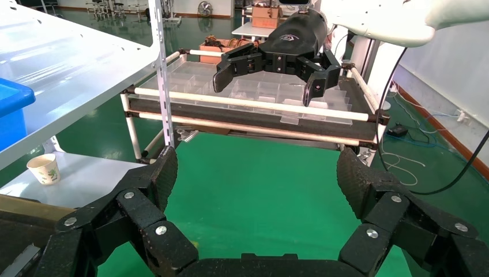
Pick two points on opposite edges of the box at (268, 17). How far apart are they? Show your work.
Real size ≈ 45.5 cm
Endpoints: (252, 17), (279, 18)
Apparent size = √((279 − 252)² + (18 − 17)²) = 27 px
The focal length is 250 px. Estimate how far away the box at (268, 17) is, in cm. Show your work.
Depth = focal length × real size ÷ apparent size = 250 × 45.5 ÷ 27 = 421.3 cm
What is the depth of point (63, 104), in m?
0.407
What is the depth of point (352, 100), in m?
1.130
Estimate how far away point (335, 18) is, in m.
0.534
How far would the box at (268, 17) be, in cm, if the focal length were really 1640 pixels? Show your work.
Depth = focal length × real size ÷ apparent size = 1640 × 45.5 ÷ 27 = 2763.7 cm
